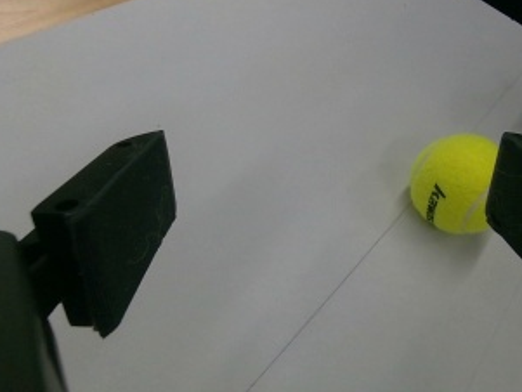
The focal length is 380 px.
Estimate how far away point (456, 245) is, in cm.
26.7
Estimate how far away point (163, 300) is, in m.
0.204
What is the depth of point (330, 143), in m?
0.293
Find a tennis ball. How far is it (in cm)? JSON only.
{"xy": [453, 163], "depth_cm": 22.9}
